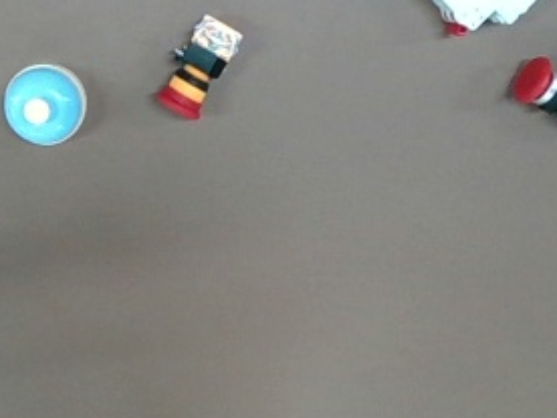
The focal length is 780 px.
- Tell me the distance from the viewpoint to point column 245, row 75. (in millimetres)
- 617 millimetres
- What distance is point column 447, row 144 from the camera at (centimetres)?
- 65.0 centimetres
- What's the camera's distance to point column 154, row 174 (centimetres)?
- 63.3 centimetres
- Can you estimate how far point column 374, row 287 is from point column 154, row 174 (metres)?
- 0.210 metres
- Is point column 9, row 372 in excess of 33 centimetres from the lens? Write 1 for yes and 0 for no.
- 1
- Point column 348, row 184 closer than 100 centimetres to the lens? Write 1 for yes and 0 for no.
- 1
